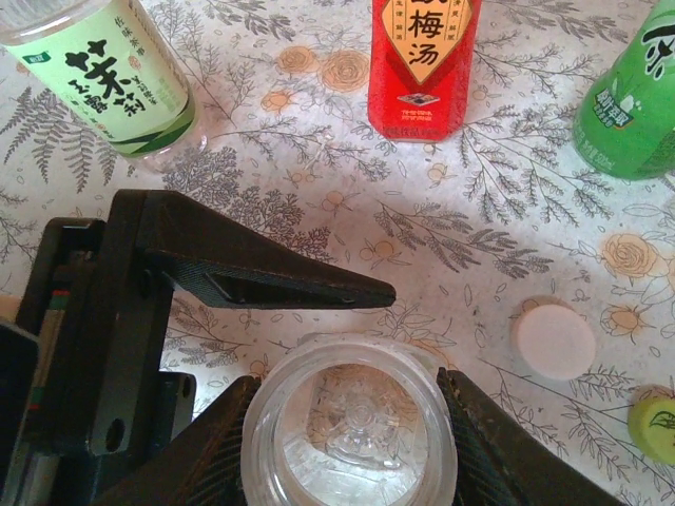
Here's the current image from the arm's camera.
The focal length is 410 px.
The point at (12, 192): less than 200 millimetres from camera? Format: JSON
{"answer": false}

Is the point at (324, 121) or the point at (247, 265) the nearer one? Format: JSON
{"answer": "point at (247, 265)"}

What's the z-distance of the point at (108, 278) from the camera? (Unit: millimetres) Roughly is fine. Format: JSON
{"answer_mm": 109}

